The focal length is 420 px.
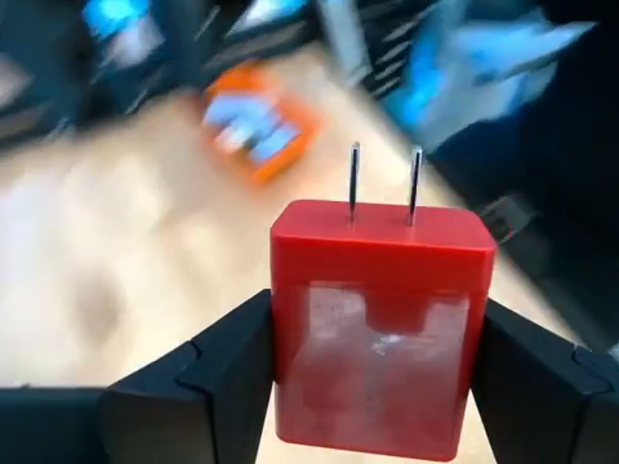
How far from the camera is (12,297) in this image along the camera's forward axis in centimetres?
47.1

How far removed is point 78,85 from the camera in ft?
1.771

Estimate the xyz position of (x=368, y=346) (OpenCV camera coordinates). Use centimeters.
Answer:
(1.3, 2.5, 9.0)

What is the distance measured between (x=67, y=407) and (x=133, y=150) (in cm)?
60.0

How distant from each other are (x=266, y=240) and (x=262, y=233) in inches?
0.40

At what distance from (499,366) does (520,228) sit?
0.546m

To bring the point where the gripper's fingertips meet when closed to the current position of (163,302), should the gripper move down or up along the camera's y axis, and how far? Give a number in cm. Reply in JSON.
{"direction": "down", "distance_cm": 5.9}

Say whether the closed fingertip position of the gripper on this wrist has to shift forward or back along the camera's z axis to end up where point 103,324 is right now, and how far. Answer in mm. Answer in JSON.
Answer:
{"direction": "forward", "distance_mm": 353}

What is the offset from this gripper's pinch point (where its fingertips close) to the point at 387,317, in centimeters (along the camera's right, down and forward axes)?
(0.2, -0.2, -2.2)

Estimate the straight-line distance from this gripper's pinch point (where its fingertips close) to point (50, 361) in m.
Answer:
0.450

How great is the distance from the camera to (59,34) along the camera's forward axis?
18.86 inches

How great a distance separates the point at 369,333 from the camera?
0.089 meters

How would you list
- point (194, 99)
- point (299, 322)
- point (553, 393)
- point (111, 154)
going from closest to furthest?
point (553, 393)
point (299, 322)
point (111, 154)
point (194, 99)

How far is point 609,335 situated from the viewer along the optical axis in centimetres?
50.5

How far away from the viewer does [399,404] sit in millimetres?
93

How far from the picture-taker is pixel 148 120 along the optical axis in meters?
0.608

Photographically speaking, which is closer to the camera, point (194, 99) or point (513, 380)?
point (513, 380)

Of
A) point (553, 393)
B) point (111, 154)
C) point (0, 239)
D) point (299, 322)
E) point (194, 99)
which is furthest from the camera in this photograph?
point (194, 99)

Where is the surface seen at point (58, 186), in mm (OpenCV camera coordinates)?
(-320, -58, 545)

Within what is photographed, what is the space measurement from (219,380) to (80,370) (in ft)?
1.477

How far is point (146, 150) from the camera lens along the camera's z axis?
581 millimetres

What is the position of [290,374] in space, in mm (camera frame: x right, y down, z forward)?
(-4, 33, 95)

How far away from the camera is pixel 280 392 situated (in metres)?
0.098

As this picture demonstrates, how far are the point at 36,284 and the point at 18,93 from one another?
0.974 ft

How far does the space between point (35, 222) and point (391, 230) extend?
0.554m

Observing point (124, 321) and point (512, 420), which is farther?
point (124, 321)
